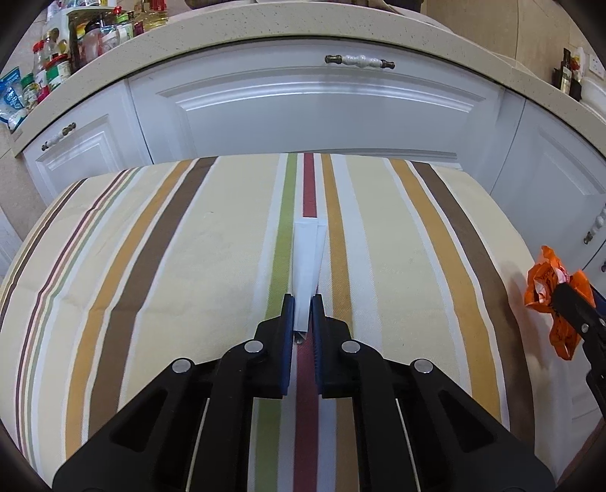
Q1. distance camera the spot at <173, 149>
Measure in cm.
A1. ~36.3cm.

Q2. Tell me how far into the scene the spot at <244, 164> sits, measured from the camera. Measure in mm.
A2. ~267mm.

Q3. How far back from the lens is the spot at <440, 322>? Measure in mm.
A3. ~130mm.

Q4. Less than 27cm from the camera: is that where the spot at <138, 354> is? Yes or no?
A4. Yes.

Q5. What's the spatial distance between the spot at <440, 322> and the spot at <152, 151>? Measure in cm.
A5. ~49.9cm.

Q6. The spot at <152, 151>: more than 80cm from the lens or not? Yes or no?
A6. No.

